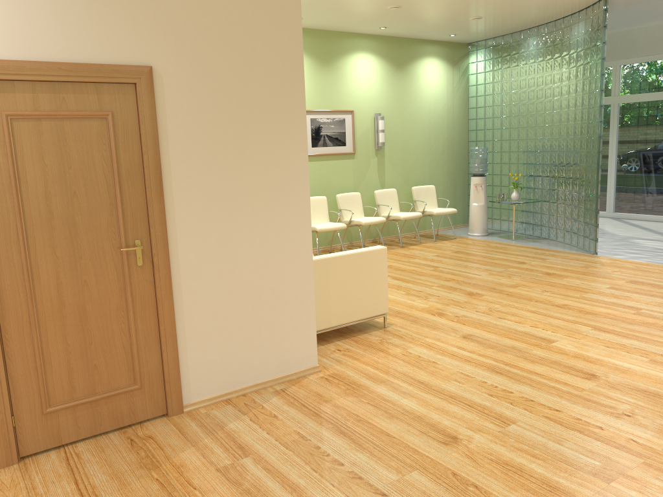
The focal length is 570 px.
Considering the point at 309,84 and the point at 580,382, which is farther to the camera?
the point at 309,84

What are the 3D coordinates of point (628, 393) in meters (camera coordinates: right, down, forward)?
(1.89, 0.93, 3.66)

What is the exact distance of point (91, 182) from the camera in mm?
3183

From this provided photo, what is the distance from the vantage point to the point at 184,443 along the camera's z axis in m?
3.26

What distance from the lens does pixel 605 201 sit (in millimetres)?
11453

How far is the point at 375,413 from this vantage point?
3.54 meters

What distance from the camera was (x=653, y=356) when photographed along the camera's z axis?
426 cm

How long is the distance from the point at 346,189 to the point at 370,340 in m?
4.72

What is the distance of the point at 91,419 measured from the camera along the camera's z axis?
132 inches

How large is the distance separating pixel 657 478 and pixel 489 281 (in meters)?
4.03

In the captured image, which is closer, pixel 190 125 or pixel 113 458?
pixel 113 458

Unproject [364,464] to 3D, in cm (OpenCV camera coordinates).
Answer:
(17, 112, 298)

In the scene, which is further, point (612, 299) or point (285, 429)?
point (612, 299)

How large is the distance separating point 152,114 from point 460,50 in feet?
27.1

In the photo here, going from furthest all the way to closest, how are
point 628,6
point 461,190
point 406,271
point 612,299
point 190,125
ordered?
point 461,190
point 628,6
point 406,271
point 612,299
point 190,125

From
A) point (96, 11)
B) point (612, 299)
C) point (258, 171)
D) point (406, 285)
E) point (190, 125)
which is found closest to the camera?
point (96, 11)

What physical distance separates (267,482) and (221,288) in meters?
1.30

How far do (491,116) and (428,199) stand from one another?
75.0 inches

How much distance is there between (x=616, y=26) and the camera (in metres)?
10.1

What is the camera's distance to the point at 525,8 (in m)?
7.78

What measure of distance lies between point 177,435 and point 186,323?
2.20 ft

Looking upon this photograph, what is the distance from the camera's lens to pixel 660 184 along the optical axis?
415 inches

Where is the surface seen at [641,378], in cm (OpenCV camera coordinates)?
(210, 88, 389)
